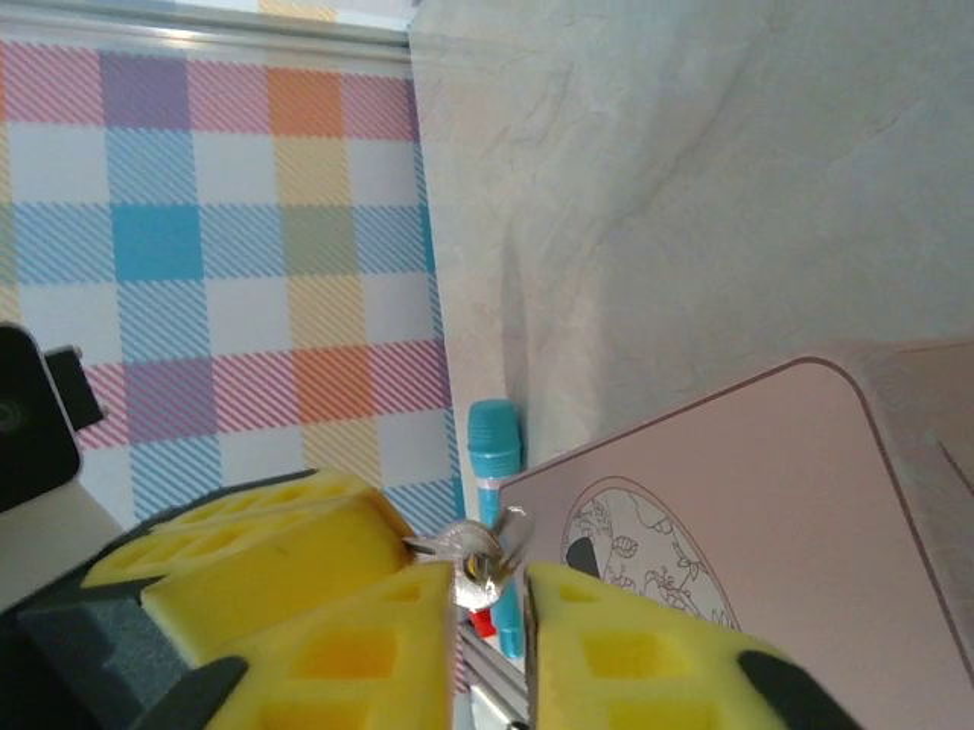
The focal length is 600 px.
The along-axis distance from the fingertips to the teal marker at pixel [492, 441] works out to 34.6 cm.
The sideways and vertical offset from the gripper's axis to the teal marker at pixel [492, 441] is 0.7 cm right and 20.0 cm down.
